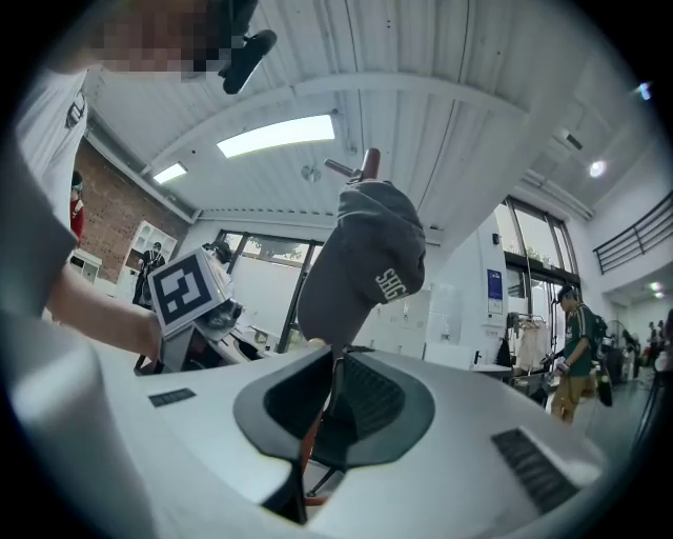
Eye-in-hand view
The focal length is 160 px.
> For this image, determine the depth of the grey cap at pixel (362, 262). (in cm) Roughly is fine. (Use "unknown" if it's out of view.)
17 cm
